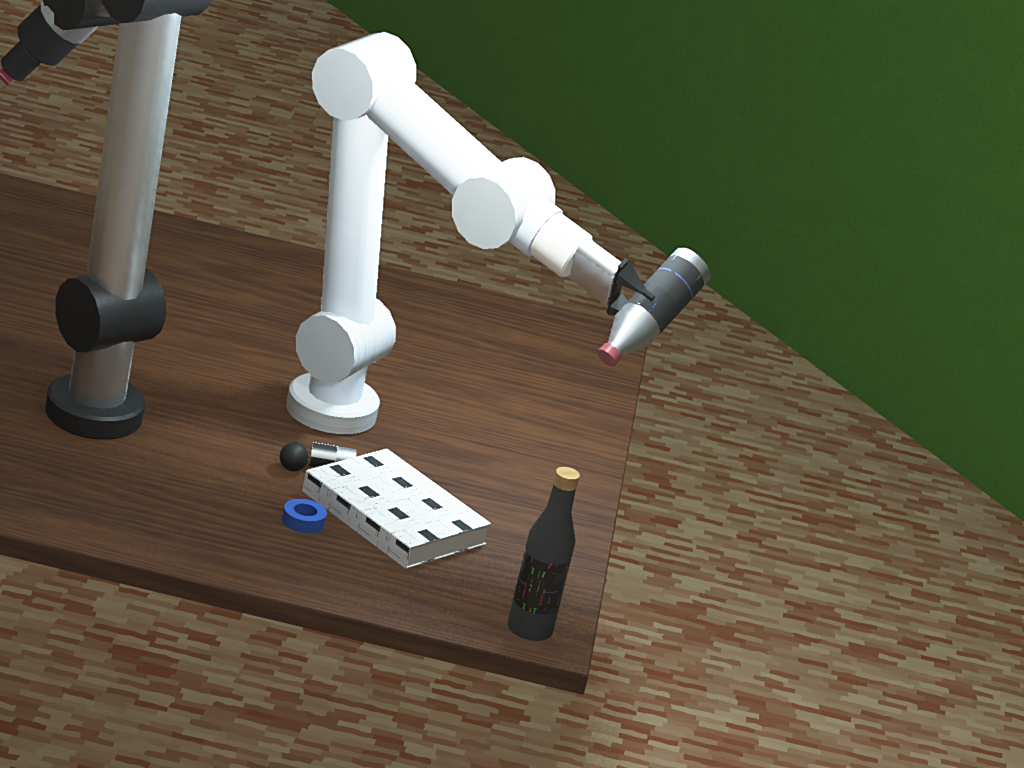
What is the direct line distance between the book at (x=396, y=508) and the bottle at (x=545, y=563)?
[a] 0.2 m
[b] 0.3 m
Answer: b
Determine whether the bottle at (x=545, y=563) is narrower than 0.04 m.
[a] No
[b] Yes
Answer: a
